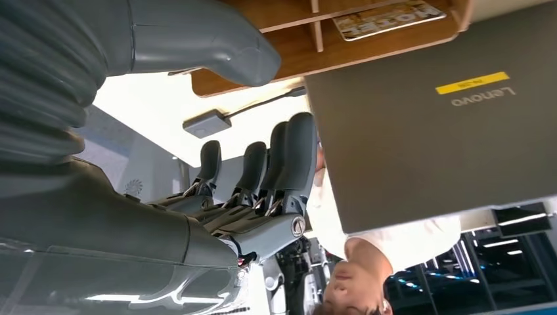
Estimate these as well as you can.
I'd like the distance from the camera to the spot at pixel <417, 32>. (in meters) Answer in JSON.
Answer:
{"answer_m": 0.179}
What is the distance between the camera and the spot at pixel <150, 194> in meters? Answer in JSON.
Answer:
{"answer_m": 1.352}
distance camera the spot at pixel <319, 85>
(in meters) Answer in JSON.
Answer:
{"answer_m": 0.347}
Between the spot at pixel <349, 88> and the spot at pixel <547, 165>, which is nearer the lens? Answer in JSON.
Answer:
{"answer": "spot at pixel <547, 165>"}
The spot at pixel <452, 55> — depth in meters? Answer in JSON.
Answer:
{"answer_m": 0.316}
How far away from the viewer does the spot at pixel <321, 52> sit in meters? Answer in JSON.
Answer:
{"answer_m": 0.184}
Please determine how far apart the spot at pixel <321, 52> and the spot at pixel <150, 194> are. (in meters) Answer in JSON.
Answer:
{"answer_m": 1.350}
